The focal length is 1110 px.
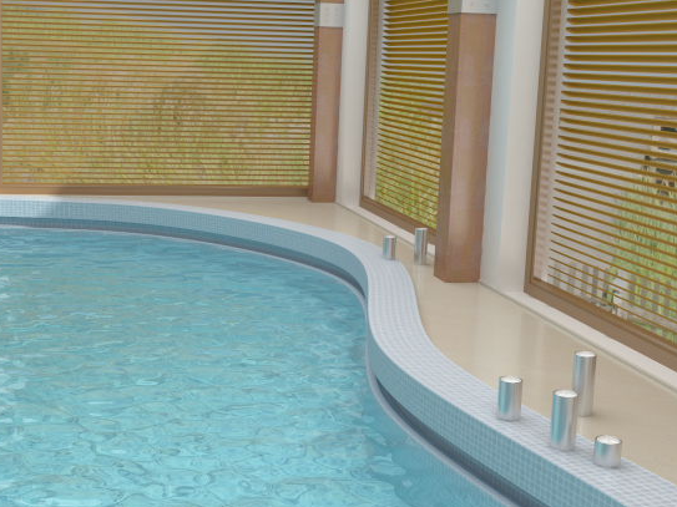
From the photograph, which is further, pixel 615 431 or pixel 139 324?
pixel 139 324

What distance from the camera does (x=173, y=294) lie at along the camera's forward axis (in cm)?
951

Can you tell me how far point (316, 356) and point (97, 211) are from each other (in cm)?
566

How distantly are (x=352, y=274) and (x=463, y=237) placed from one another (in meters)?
1.25

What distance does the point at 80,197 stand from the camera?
44.6ft

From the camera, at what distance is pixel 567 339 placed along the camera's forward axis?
7542 mm

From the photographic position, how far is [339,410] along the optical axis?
6603 mm

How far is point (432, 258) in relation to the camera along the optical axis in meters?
10.4

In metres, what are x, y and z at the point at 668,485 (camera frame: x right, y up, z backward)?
(1.37, -0.97, -4.78)

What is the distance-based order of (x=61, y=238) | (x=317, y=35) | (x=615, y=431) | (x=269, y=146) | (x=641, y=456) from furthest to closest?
(x=269, y=146), (x=317, y=35), (x=61, y=238), (x=615, y=431), (x=641, y=456)

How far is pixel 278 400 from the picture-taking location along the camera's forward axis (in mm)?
6728

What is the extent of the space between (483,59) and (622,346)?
9.09ft

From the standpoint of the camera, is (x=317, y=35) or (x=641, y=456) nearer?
(x=641, y=456)

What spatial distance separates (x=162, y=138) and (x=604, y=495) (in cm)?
1754

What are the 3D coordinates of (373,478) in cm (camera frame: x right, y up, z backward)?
(17, -112, -556)

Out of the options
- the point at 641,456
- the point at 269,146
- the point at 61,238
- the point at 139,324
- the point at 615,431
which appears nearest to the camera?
the point at 641,456

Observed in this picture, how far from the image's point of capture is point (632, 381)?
260 inches

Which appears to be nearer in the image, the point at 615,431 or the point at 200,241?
the point at 615,431

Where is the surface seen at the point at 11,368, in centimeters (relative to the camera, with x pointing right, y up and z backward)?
(-213, -75, -709)

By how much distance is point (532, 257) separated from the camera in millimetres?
8871

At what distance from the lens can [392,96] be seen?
13.3 meters

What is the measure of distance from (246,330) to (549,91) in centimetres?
296

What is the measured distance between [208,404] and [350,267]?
369cm
